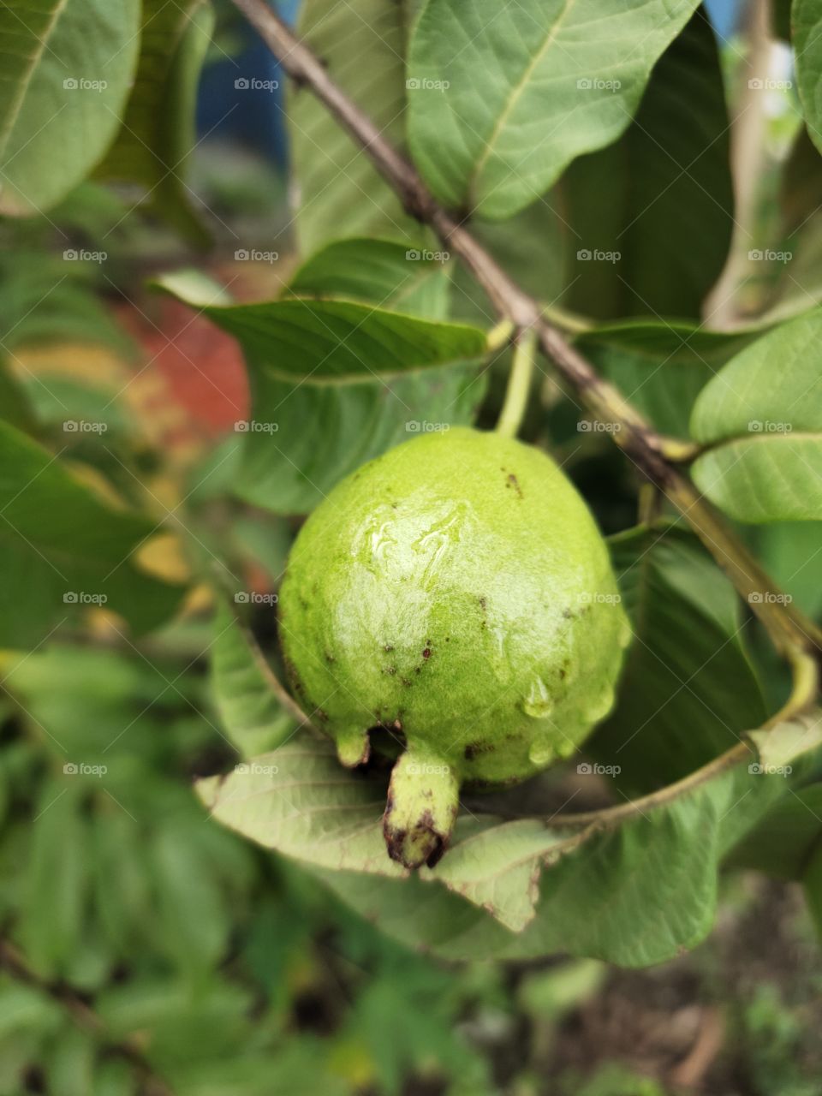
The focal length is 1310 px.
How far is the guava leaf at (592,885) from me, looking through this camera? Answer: Estimated at 241 millimetres.
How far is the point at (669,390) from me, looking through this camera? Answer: Estimated at 302 millimetres.
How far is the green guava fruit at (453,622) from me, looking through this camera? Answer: Estimated at 210 millimetres.
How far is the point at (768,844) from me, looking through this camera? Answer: Estimated at 263 millimetres.
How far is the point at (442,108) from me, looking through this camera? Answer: Estimated at 261 millimetres.
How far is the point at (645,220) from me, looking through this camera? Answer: Estimated at 331 millimetres.
